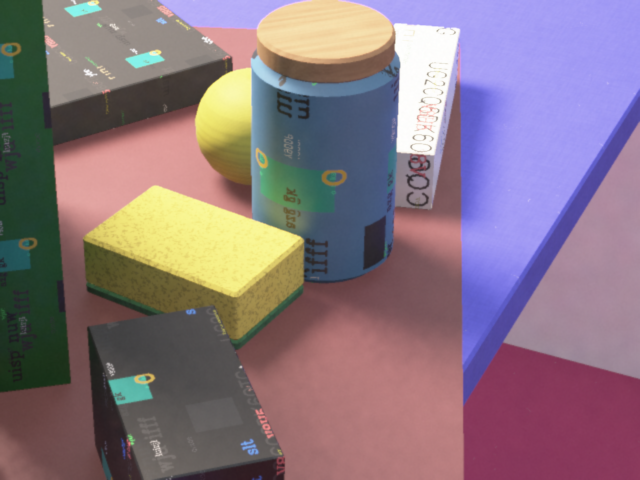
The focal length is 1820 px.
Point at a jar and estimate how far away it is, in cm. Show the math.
Location: (327, 133)
Opposite edges: (252, 141), (397, 141)
Size in the image = 397 - 252 = 145 px
True size ≈ 8.1 cm
Depth = focal length · true size / size in the image = 1820 · 8.1 / 145 = 101.7 cm
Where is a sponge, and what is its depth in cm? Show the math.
Location: (194, 262)
Opposite edges: (93, 229), (292, 302)
Size in the image = √((292 - 93)² + (302 - 229)²) = 212 px
True size ≈ 11.8 cm
Depth = focal length · true size / size in the image = 1820 · 11.8 / 212 = 101.3 cm
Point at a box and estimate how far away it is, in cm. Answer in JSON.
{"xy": [423, 109], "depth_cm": 113.7}
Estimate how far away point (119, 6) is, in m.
1.279
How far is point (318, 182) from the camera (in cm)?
100.2
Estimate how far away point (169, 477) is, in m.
0.788
